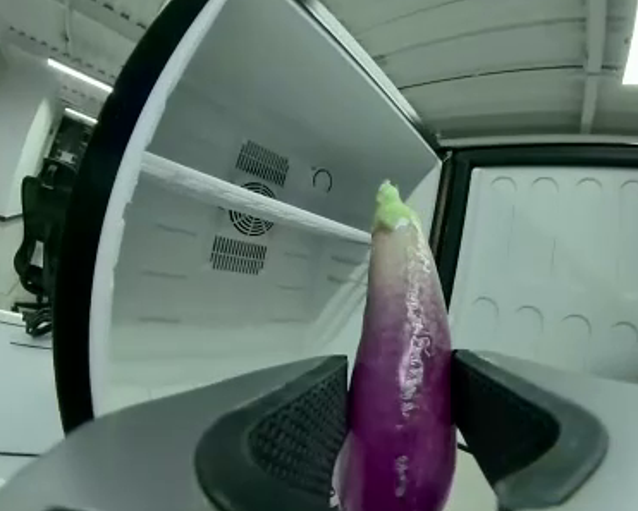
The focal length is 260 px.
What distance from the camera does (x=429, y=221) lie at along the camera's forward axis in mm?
378

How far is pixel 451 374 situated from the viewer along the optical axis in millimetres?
89

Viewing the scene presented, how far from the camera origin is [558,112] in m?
1.626

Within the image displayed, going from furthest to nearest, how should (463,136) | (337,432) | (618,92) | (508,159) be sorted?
(463,136) → (618,92) → (508,159) → (337,432)

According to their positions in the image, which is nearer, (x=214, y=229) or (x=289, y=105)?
(x=289, y=105)

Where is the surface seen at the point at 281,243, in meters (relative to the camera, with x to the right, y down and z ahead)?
(-0.065, -0.020, 0.458)

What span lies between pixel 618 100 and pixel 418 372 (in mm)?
2968

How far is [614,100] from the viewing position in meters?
1.056

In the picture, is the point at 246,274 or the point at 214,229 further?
the point at 246,274

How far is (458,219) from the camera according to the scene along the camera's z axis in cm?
33.7

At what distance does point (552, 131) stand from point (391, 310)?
133.11 inches

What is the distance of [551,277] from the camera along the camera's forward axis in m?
0.238

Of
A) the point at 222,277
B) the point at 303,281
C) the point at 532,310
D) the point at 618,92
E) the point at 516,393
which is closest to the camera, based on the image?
the point at 516,393

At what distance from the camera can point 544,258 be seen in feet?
0.809

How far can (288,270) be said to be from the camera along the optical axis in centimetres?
47.7

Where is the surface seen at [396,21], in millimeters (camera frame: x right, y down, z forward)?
(483, -1841, 1524)

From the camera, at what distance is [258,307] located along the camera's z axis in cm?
45.1

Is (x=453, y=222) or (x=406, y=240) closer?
(x=406, y=240)

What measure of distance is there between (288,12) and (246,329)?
42.6 cm

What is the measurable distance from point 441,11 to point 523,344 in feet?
7.248

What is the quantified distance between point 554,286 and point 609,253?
8.1 centimetres

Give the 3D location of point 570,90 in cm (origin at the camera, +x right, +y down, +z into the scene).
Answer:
(210.7, -147.3, 130.5)

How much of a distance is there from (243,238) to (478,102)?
2.843 meters
